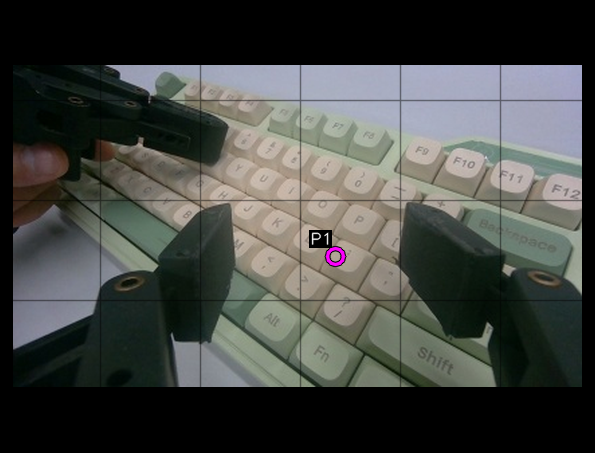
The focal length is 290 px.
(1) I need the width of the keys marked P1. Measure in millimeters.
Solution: 17 mm
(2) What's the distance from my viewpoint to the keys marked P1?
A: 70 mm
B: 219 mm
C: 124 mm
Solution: C
